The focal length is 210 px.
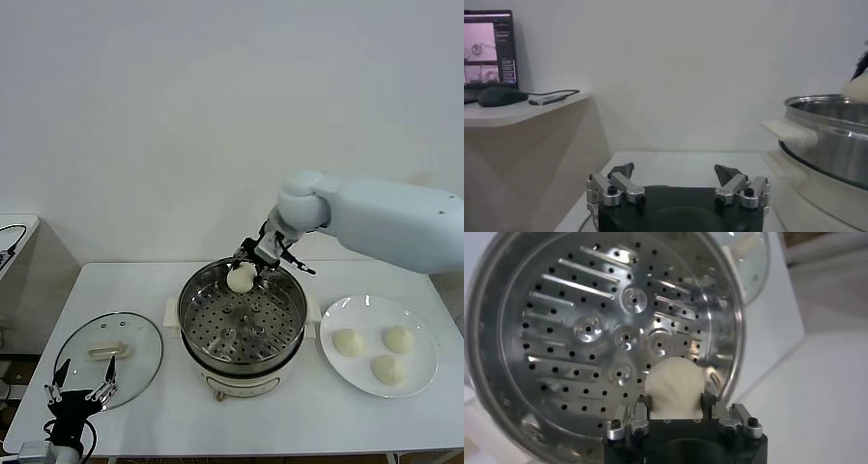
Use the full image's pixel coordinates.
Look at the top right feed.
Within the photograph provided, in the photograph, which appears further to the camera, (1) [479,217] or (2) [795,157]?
(1) [479,217]

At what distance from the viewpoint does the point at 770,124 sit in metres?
0.329

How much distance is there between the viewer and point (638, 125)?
699mm

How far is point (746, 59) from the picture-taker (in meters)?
0.616

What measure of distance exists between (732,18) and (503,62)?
731 millimetres

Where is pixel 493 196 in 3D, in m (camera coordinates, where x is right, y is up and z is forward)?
(-0.709, -0.324, 0.839)

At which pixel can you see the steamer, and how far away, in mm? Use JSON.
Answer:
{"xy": [826, 142], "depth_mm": 257}

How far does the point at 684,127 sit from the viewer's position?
2.240 feet

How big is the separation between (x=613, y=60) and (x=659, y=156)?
338 mm

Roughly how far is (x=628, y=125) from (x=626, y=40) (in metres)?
0.271

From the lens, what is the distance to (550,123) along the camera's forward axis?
733 millimetres

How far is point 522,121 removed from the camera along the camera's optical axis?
0.739 m

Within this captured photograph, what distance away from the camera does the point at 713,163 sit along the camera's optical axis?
0.606 meters

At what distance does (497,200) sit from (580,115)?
1.801 ft

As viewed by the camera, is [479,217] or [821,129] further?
[479,217]

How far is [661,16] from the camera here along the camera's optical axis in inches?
24.12

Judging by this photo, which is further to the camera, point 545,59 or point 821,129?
point 545,59

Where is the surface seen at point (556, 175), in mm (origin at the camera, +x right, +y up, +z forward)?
(-420, -223, 784)
